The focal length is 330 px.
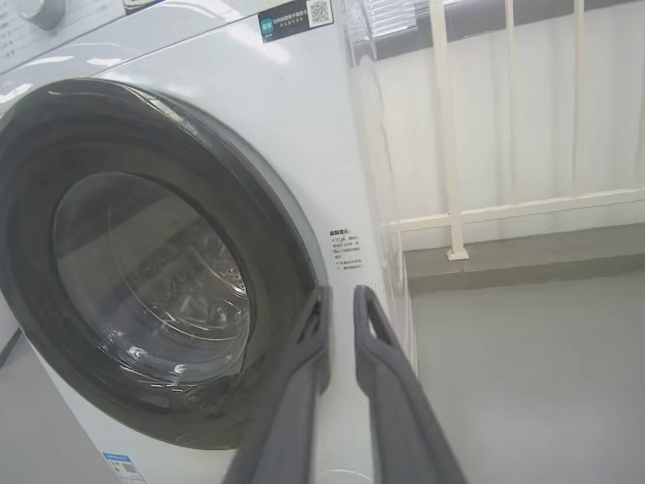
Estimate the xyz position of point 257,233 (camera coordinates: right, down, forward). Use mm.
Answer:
(-61, -8, 317)

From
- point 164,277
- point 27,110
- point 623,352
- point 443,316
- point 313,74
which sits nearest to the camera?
point 313,74

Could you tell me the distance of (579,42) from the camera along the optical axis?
93.1 centimetres

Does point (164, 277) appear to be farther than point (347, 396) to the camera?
Yes

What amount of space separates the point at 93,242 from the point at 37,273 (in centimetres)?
8.5

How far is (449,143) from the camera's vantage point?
44.68 inches

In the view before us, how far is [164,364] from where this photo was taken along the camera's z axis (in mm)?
498

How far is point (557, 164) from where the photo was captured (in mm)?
1110

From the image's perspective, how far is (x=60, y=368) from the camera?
0.487 meters

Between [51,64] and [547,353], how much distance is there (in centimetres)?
103.8

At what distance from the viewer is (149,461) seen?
56.8 centimetres

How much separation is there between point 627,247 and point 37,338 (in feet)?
4.922

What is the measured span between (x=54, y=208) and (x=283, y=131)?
31.6 cm

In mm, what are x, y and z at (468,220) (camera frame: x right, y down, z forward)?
(528, -79, 1191)

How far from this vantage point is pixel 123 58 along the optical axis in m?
0.343

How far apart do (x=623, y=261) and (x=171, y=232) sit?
49.44 inches

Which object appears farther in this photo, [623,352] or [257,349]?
[623,352]

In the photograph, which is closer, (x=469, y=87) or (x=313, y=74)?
(x=313, y=74)

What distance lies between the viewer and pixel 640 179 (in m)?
1.004

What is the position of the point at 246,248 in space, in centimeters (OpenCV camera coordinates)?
(-7.6, 0.7, 33.7)

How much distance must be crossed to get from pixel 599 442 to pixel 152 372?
76.2 cm

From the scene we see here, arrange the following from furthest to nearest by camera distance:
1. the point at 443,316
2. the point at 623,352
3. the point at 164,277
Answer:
the point at 443,316 > the point at 623,352 > the point at 164,277

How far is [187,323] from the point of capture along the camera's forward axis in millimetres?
497
